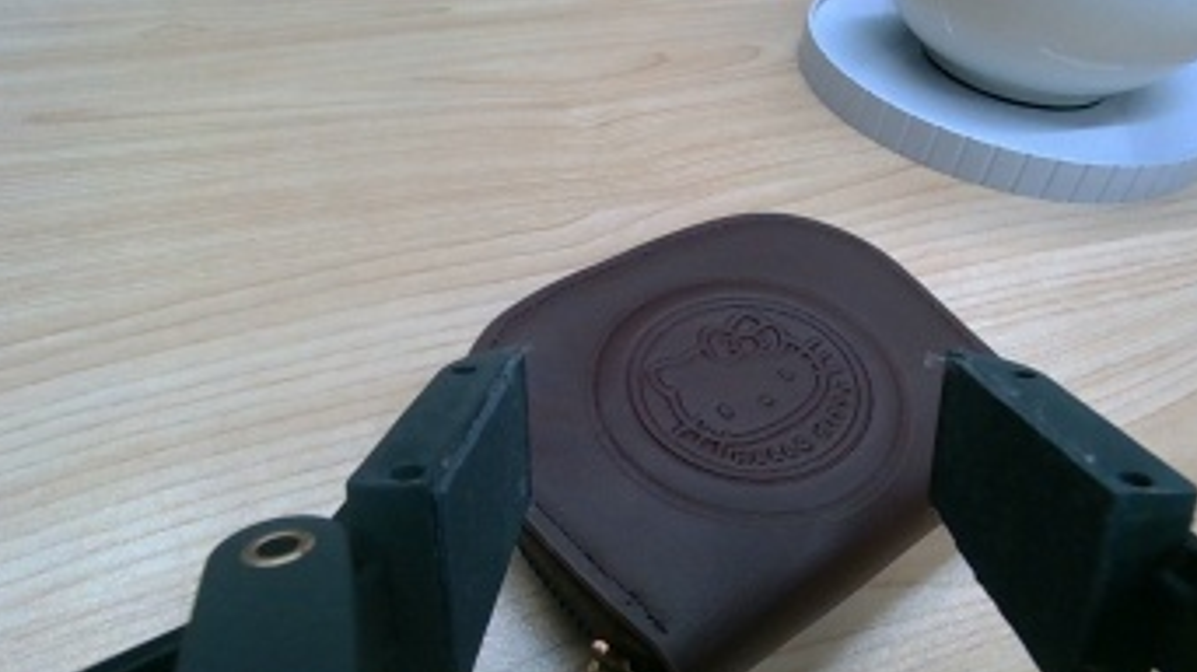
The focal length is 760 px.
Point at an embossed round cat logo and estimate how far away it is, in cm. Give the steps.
Position in the image: (747, 386)
Opposite edges: (631, 388), (866, 388)
Size in the image = 866 - 631 = 235 px
True size ≈ 4.7 cm
Distance from the camera = focal length · true size / size in the image = 760 · 4.7 / 235 = 15.2 cm
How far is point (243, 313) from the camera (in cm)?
18.8
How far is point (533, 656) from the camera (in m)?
0.137
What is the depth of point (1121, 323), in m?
0.219
